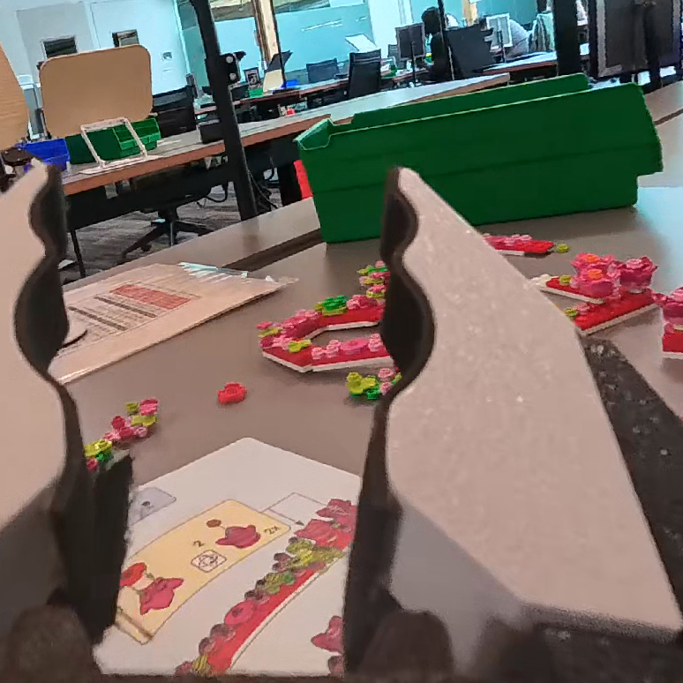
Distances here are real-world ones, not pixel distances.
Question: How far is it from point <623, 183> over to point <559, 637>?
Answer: ~613mm

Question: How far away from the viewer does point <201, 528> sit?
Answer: The depth is 277mm.

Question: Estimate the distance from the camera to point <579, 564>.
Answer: Looks like 73mm.

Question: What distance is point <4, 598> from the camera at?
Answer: About 67mm from the camera.

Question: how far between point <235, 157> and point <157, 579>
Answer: Straight line: 666mm.

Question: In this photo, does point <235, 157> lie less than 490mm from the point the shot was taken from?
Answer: No

